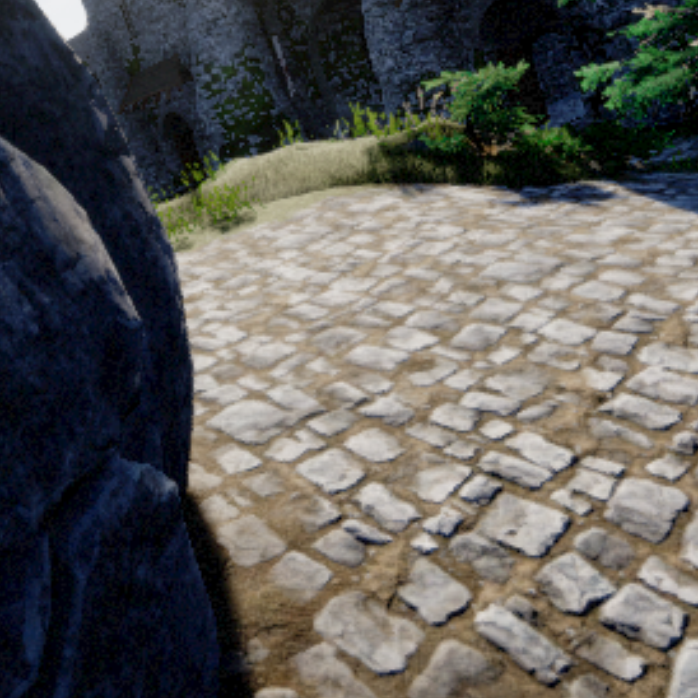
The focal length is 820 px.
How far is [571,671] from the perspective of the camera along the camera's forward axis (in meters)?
3.53

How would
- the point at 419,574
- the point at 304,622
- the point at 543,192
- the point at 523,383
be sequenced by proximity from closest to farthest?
the point at 304,622
the point at 419,574
the point at 523,383
the point at 543,192

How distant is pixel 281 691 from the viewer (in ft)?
11.0

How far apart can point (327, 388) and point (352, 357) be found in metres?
0.45

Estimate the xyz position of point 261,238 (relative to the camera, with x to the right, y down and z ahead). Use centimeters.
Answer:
(-101, -130, 917)

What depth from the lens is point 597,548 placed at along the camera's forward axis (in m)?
4.04

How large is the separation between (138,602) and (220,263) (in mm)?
6658

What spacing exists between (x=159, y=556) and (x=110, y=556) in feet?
0.97

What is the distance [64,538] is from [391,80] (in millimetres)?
25211

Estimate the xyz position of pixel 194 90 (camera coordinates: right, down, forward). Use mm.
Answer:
(-6987, -11729, 34990)

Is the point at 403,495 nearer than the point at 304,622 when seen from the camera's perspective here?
No

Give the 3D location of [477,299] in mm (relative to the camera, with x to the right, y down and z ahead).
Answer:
(981, -430, 6475)

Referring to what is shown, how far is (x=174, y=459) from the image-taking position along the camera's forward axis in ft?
12.5

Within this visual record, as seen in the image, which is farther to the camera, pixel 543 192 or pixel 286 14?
pixel 286 14

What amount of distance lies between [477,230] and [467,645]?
5.12 metres

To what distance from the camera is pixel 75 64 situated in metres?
2.91

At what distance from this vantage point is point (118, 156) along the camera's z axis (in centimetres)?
318

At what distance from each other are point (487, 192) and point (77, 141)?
740 centimetres

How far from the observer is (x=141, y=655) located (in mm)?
2158

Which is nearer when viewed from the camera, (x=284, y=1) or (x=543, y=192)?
(x=543, y=192)

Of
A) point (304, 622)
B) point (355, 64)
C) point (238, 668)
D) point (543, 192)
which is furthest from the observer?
point (355, 64)

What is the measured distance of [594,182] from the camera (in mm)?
9872

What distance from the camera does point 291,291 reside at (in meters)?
7.33
